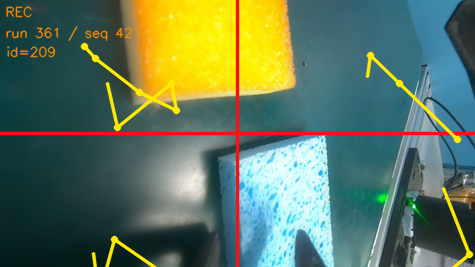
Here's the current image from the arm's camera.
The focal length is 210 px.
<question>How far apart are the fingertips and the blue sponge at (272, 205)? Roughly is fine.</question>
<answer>2 cm.</answer>
